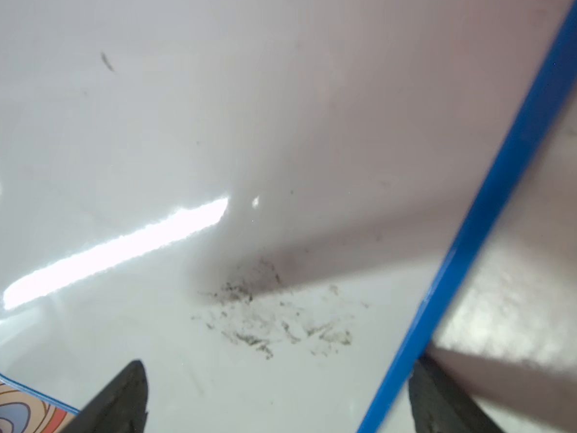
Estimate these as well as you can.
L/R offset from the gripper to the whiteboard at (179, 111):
left 2.7 cm
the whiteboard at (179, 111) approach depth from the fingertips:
2.1 cm
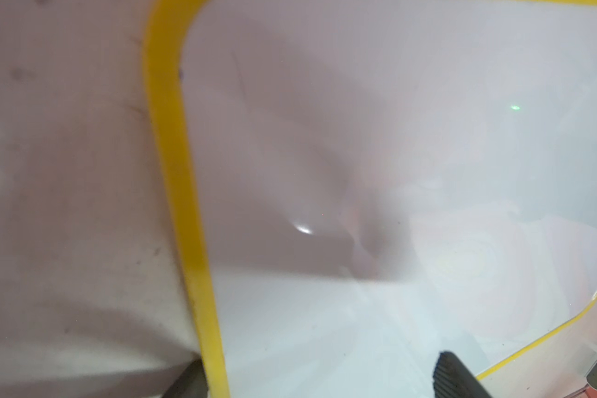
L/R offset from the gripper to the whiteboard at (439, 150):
right 3.5 cm
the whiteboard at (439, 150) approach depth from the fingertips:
1.8 cm
